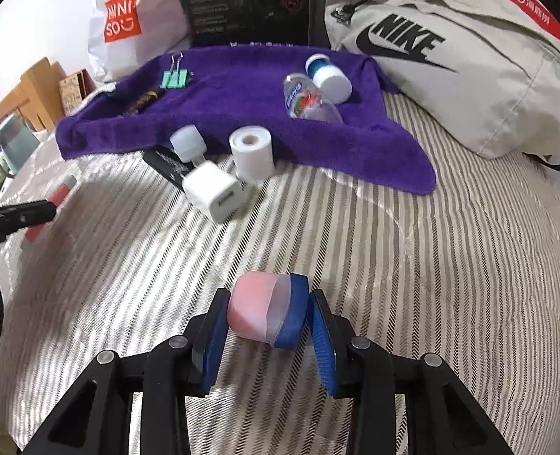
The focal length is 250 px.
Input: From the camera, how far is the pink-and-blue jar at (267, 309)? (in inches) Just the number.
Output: 4.1
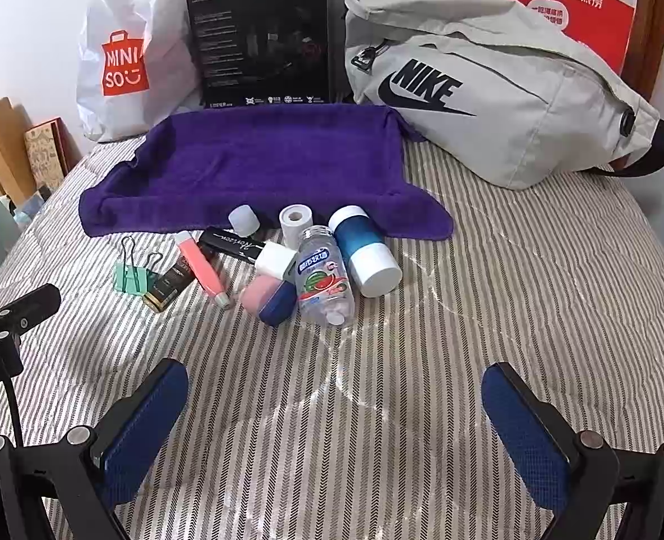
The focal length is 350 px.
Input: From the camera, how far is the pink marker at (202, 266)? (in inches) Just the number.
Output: 11.0
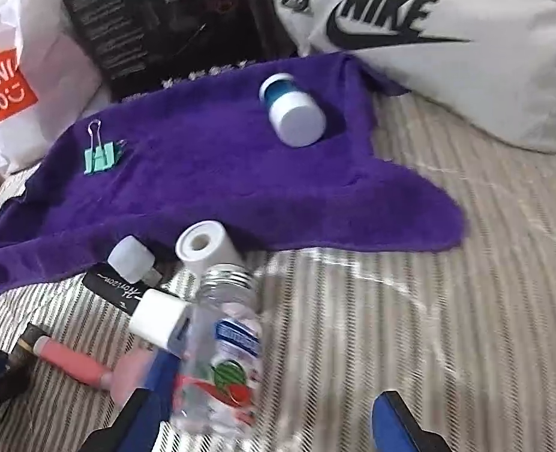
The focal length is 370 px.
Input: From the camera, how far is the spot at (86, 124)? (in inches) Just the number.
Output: 15.3
